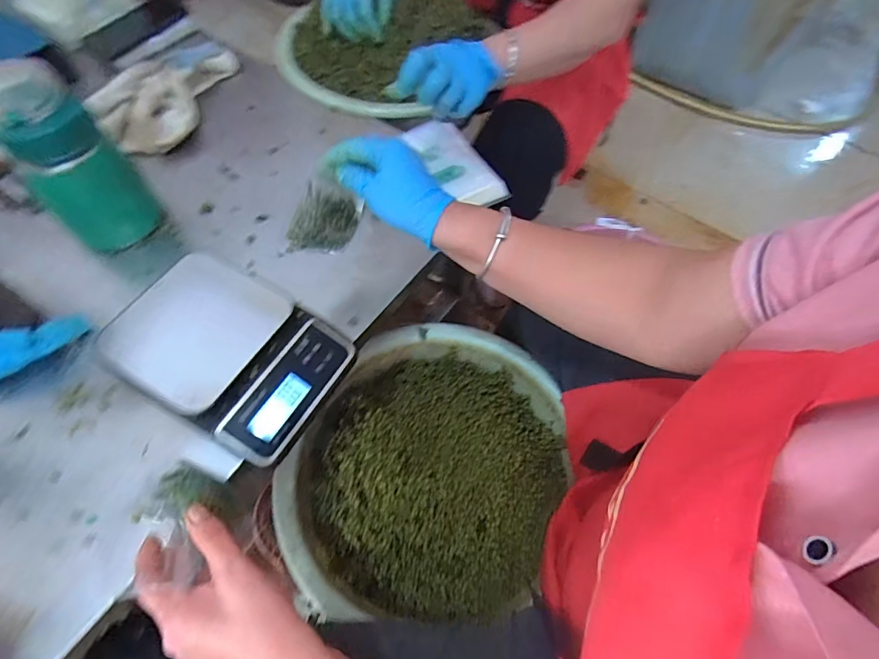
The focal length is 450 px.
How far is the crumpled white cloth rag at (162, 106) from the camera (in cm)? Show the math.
Edges: (111, 138), (229, 49)
Real size ≈ 21.5 cm
Apparent size = sqrt((229 - 111)^2 + (138 - 49)^2) = 148 px
Distance from the camera = focal length * real size / apparent size = 450 * 21.5 / 148 = 65.4 cm
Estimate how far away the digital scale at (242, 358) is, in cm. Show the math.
Edges: (135, 298), (310, 416)
Real size ≈ 21.1 cm
Apparent size = sqrt((310 - 135)^2 + (416 - 298)^2) = 211 px
Distance from the camera = focal length * real size / apparent size = 450 * 21.1 / 211 = 45.0 cm
